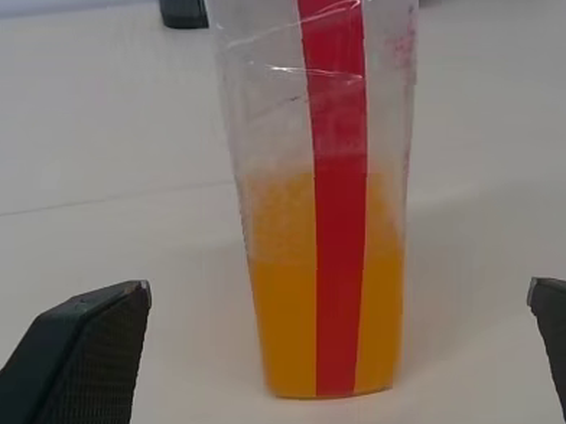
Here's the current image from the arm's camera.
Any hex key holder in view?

no

how far away is the surface at (370, 173) from the camera in this shot
Answer in millimeters. A rough figure will do.

The distance from the camera to the surface at (370, 173) comes out to 136 mm.

At which pixel can you see the translucent orange-yellow drink, and how far away, in millimeters? Don't guess: give "null" if it isn't shown.

(322, 287), 148 mm

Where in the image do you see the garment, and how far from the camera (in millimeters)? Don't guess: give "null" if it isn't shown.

null

